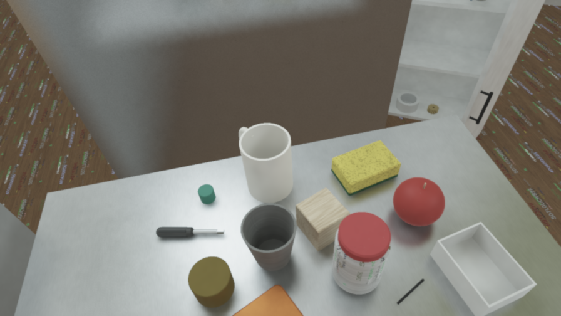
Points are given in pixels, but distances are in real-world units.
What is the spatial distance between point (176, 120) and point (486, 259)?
0.708m

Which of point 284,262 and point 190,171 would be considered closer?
point 284,262

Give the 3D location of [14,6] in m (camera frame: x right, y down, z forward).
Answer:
(-0.466, -0.265, 0.648)

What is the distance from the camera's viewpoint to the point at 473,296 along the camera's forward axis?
1.476 ft

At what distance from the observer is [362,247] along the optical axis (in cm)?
41.2

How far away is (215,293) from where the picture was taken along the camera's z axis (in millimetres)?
457

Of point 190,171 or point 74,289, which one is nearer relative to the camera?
point 74,289

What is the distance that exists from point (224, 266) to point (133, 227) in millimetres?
184

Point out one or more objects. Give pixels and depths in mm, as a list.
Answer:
- tray (481, 269): 493 mm
- cylinder (211, 281): 468 mm

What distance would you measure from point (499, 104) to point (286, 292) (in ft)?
5.733

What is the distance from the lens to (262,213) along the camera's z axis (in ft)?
1.649

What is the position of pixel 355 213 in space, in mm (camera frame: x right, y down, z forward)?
(90, 66, 442)

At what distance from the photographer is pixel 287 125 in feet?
3.267

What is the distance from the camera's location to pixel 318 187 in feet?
1.975

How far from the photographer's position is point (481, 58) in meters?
1.569

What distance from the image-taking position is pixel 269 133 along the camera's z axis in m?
0.571

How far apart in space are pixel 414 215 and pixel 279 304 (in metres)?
0.217
